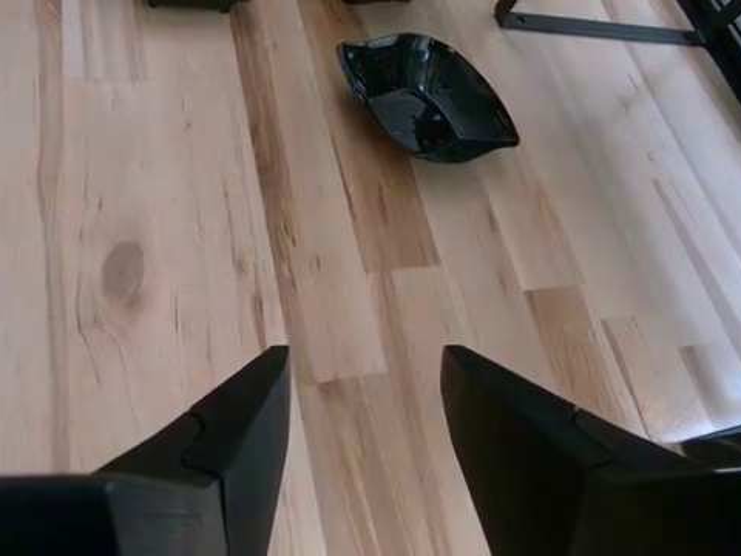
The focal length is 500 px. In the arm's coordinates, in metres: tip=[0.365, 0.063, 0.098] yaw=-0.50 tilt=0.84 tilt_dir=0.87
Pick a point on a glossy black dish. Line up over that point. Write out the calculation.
Glossy black dish: pixel (434, 105)
Where the gripper would land: (295, 439)
Gap right in the picture ≈ 0.070 m
Gap up in the picture ≈ 0.178 m
Picture right, in the arm's axes = (cos(yaw), sin(yaw)) = (cos(-0.50), sin(-0.50)) = (0.878, -0.479)
Picture up, in the arm's axes = (-sin(yaw), cos(yaw)) = (0.479, 0.878)
Move = gap right × picture right + gap up × picture up = 0.070 × (0.878, -0.479) + 0.178 × (0.479, 0.878) = (0.147, 0.123) m
New position = tip + move = (0.365, 0.063) + (0.147, 0.123) = (0.512, 0.186) m
Distance to move = √(0.147² + 0.123²) = 0.192 m
Lined up already (within 0.02 m)? 0.192 ≥ 0.02, so no
